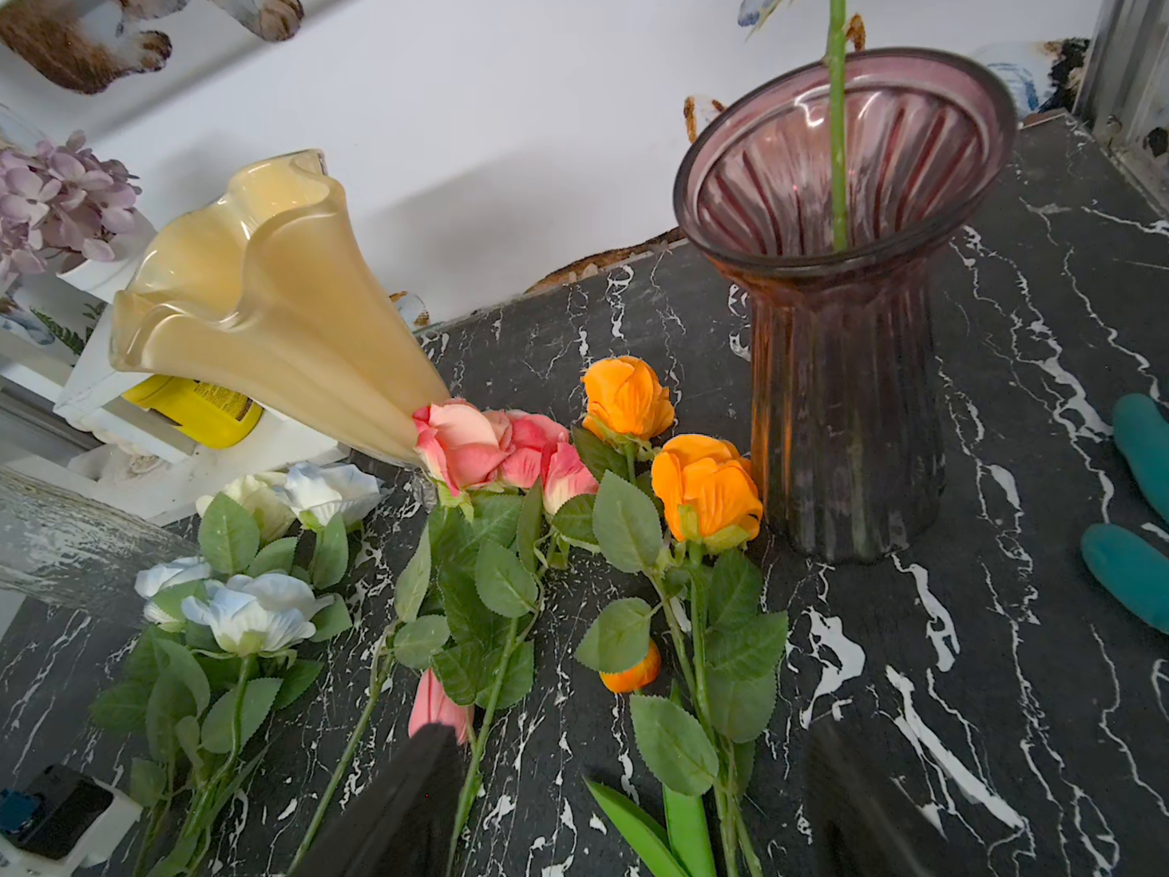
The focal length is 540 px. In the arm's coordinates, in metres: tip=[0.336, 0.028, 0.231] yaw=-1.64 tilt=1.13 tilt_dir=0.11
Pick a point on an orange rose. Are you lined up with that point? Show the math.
Orange rose: pixel (705, 486)
Where the gripper would land if lowered straight down: (800, 823)
Gap right in the image ≈ -0.022 m
Gap up in the image ≈ 0.148 m
Image right, in the arm's axes = (cos(yaw), sin(yaw)) = (cos(-1.64), sin(-1.64)) = (-0.069, -0.998)
Image up, in the arm's axes = (-sin(yaw), cos(yaw)) = (0.998, -0.069)
Move = gap right × image right + gap up × image up = -0.022 × (-0.069, -0.998) + 0.148 × (0.998, -0.069) = (0.149, 0.012) m
Goal = tip + move = (0.336, 0.028) + (0.149, 0.012) = (0.485, 0.040) m
Distance to move = √(0.149² + 0.012²) = 0.149 m
Lined up (within 0.02 m)? 0.149 ≥ 0.02, so no
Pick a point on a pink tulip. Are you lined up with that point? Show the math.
Pink tulip: pixel (428, 703)
Where the gripper would land if lowered straight down: (800, 823)
Gap right in the image ≈ -0.205 m
Gap up in the image ≈ 0.056 m
Image right, in the arm's axes = (cos(yaw), sin(yaw)) = (cos(-1.64), sin(-1.64)) = (-0.069, -0.998)
Image up, in the arm's axes = (-sin(yaw), cos(yaw)) = (0.998, -0.069)
Move = gap right × image right + gap up × image up = -0.205 × (-0.069, -0.998) + 0.056 × (0.998, -0.069) = (0.070, 0.201) m
Goal = tip + move = (0.336, 0.028) + (0.070, 0.201) = (0.406, 0.229) m
Distance to move = √(0.070² + 0.201²) = 0.213 m
Lined up (within 0.02 m)? 0.213 ≥ 0.02, so no
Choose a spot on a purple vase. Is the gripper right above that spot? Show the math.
Purple vase: pixel (843, 370)
Where the gripper would land if lowered straight down: (800, 823)
Gap right in the image ≈ 0.054 m
Gap up in the image ≈ 0.123 m
Image right, in the arm's axes = (cos(yaw), sin(yaw)) = (cos(-1.64), sin(-1.64)) = (-0.069, -0.998)
Image up, in the arm's axes = (-sin(yaw), cos(yaw)) = (0.998, -0.069)
Move = gap right × image right + gap up × image up = 0.054 × (-0.069, -0.998) + 0.123 × (0.998, -0.069) = (0.119, -0.062) m
Goal = tip + move = (0.336, 0.028) + (0.119, -0.062) = (0.455, -0.034) m
Distance to move = √(0.119² + (-0.062)²) = 0.134 m
Lined up (within 0.02 m)? 0.134 ≥ 0.02, so no
